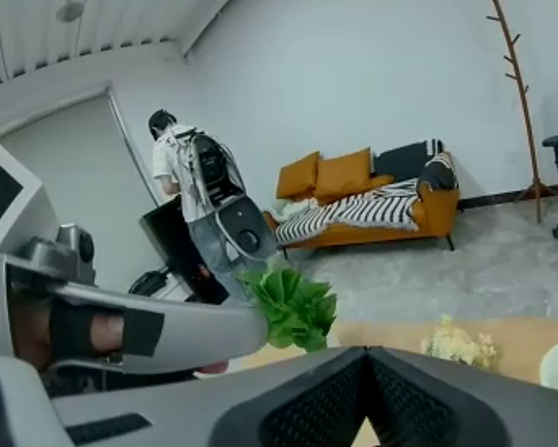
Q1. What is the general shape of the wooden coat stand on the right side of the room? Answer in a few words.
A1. Tall, thin pole with short pegs

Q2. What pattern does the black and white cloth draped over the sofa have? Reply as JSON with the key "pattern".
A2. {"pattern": "striped"}

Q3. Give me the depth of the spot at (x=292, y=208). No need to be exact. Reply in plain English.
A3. About 2.5 m.

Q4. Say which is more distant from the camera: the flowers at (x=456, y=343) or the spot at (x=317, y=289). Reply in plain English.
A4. The spot at (x=317, y=289) is the more distant one.

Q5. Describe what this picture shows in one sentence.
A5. A tilted view over a gripper shows a table with a green leafy plant and pale yellow flowers, while a person wearing a cap and a backpack stands in a white-walled room near an orange-brown sofa.

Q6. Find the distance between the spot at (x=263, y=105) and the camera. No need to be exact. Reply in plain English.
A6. About 2.6 m from the camera.

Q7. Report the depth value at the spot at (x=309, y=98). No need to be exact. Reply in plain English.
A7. Approximately 2.2 m.

